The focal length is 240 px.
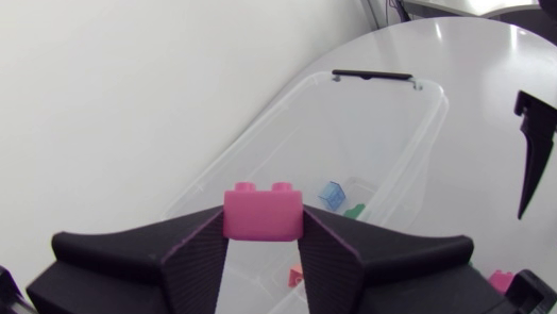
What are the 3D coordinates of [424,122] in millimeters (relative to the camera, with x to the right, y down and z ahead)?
(115, -25, 163)

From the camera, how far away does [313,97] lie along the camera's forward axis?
0.31 m

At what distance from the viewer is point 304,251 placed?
91 millimetres

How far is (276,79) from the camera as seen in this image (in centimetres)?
75.9

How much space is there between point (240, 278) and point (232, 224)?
30.6 cm

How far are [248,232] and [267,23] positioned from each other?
76.1 cm

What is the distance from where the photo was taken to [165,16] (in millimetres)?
475

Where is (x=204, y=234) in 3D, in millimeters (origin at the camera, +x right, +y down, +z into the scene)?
(-22, 24, 68)

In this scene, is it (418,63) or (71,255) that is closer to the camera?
(71,255)

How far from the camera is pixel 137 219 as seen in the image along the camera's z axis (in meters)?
0.51

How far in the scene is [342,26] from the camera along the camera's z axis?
0.99 meters

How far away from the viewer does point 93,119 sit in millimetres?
406

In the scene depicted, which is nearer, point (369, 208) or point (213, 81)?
point (369, 208)

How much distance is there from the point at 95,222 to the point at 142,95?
0.33 meters

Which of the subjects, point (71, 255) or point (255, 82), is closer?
point (71, 255)

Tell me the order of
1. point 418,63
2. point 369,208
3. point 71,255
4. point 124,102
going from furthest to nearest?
point 418,63
point 124,102
point 369,208
point 71,255

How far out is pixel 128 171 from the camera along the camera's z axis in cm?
48.1

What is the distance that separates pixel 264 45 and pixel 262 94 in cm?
16.1

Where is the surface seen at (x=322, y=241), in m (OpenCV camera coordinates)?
(0.014, 0.026, 0.070)

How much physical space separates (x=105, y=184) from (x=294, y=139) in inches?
17.34

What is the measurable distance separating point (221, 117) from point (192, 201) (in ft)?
1.38

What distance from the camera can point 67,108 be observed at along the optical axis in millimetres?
357

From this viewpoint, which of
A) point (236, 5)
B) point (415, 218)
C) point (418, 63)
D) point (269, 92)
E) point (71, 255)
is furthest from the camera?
point (269, 92)
